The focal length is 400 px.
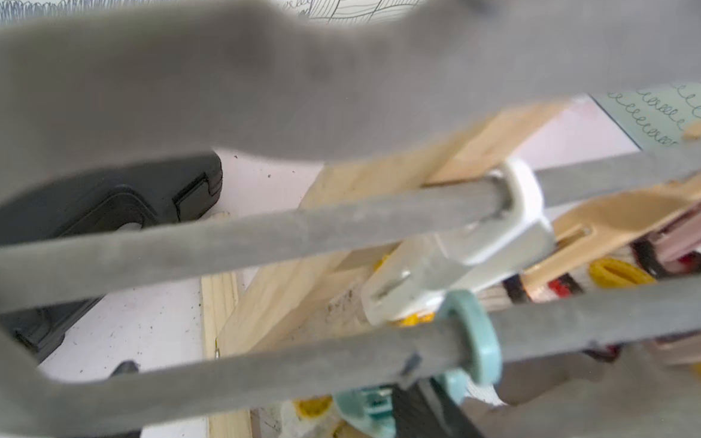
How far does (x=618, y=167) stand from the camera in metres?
0.094

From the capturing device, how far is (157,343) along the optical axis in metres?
0.303

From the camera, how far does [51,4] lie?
0.312 m

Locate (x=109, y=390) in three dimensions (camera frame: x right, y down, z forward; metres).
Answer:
(-0.040, 0.026, 0.064)

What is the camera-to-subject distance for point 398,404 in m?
0.106

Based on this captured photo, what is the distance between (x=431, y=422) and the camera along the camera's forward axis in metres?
0.087

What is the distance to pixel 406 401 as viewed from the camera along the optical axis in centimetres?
9.9

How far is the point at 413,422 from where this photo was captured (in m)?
0.096

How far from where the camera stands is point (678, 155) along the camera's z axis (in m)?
0.101

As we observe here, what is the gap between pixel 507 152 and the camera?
0.080 meters
